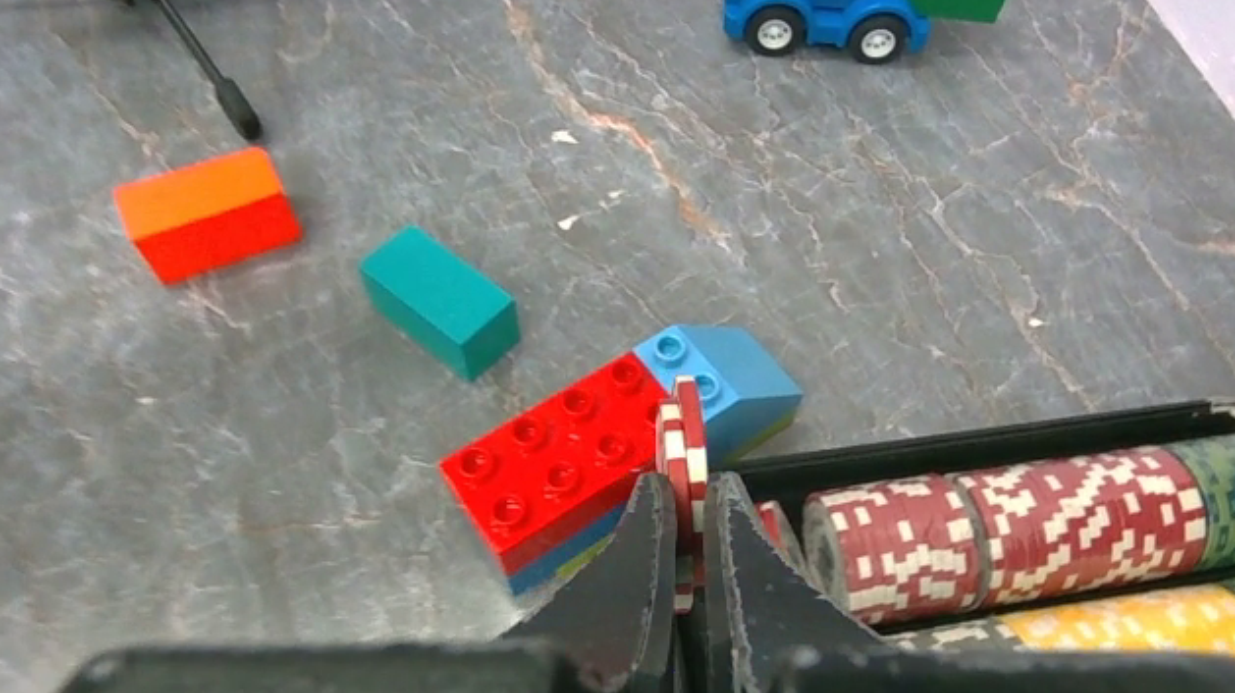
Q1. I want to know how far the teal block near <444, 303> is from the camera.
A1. 27.9 cm

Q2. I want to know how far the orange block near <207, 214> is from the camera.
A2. 28.8 cm

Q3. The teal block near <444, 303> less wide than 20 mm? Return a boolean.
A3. false

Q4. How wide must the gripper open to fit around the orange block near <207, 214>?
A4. 3.5 cm

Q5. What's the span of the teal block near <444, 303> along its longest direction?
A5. 5.6 cm

